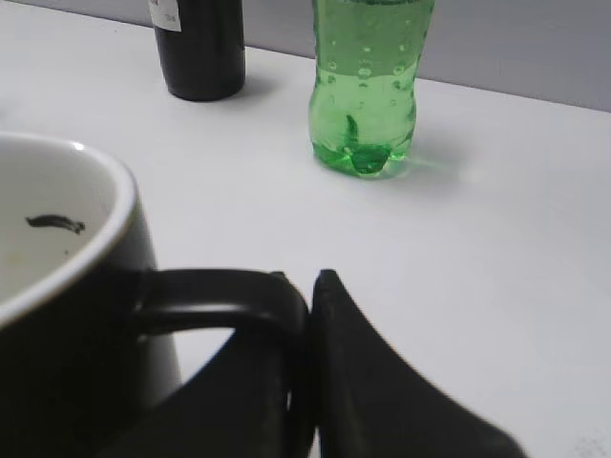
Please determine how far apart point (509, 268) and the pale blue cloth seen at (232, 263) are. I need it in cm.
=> not in this picture
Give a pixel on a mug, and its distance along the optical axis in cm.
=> (67, 316), 6.9 centimetres
